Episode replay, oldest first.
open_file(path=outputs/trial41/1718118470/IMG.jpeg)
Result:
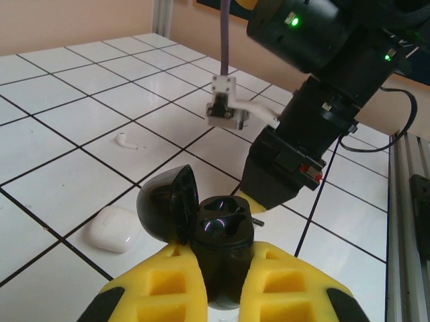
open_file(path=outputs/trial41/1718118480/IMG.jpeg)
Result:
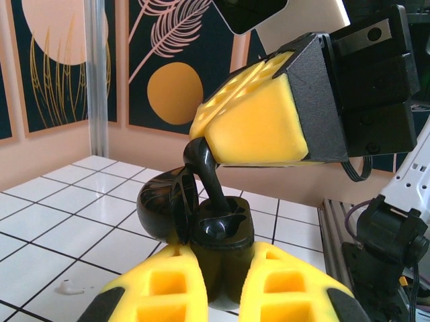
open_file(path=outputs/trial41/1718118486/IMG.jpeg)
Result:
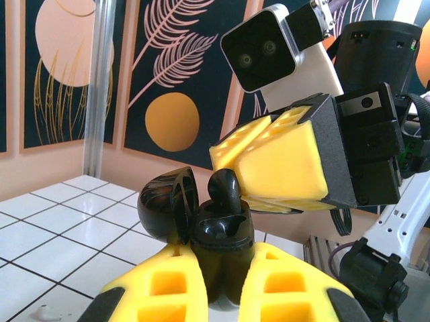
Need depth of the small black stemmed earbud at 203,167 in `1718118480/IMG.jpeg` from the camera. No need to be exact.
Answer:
It's roughly 10 cm from the lens.
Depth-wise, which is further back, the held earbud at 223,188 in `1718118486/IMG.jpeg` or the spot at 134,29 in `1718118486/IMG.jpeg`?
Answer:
I'd go with the spot at 134,29 in `1718118486/IMG.jpeg`.
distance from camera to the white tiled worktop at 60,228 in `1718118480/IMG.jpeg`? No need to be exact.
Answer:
Looks like 50 cm.
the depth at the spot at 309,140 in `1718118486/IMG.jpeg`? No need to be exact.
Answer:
11 cm or so.
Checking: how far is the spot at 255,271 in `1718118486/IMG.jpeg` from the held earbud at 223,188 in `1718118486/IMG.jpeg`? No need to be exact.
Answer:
The distance is about 3 cm.
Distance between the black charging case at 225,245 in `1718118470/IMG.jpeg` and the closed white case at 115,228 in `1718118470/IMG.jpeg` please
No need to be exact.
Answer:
It comes to 21 cm.
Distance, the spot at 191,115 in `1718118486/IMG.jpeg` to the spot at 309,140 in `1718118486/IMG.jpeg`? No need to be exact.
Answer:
It comes to 70 cm.
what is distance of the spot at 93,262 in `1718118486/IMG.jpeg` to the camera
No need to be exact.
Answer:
The spot at 93,262 in `1718118486/IMG.jpeg` sits about 48 cm away.
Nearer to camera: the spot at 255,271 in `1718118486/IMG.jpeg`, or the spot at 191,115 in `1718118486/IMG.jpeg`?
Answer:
The spot at 255,271 in `1718118486/IMG.jpeg` is closer.
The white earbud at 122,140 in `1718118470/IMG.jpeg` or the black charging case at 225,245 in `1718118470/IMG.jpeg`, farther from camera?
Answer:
That's the white earbud.
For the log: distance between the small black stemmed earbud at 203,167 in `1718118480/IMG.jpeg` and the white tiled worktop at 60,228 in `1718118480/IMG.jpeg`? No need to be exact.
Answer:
About 51 cm apart.
